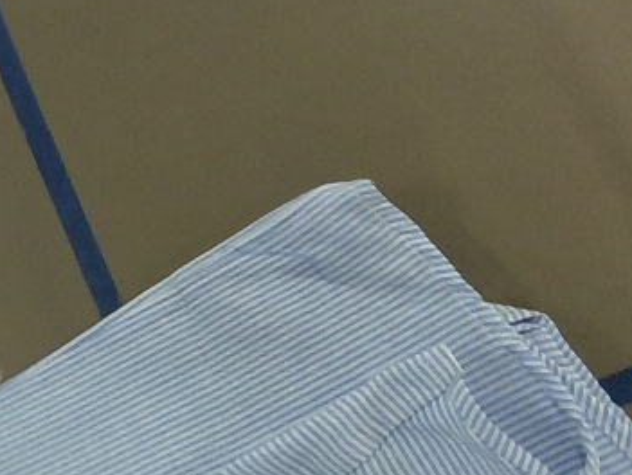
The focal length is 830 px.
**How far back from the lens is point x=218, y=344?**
about 27.4 cm

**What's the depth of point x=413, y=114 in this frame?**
about 27.0 cm

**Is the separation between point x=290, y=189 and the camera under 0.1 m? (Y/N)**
N

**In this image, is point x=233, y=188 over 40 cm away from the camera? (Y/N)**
N

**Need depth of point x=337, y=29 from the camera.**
about 27.6 cm

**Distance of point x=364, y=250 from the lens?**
about 26.2 cm

